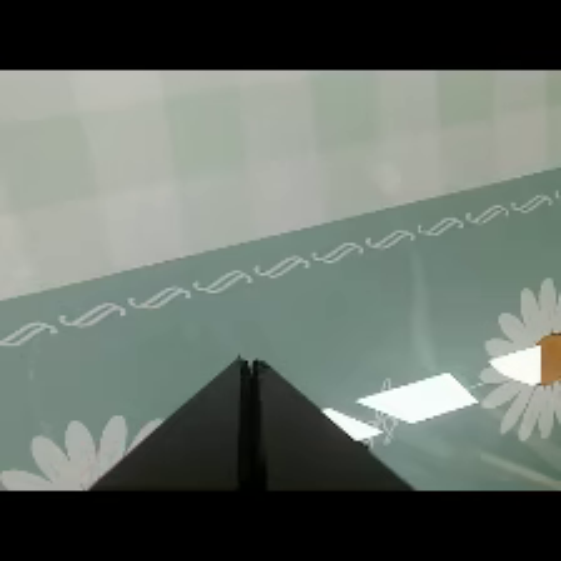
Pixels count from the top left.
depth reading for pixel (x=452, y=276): 37.5 cm
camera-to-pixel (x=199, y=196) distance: 30.7 cm
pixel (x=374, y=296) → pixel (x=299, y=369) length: 6.2 cm
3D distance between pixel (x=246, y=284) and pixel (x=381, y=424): 13.5 cm
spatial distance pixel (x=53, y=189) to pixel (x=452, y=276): 23.8 cm
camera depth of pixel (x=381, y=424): 38.4 cm
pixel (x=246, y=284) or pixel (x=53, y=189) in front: pixel (x=53, y=189)
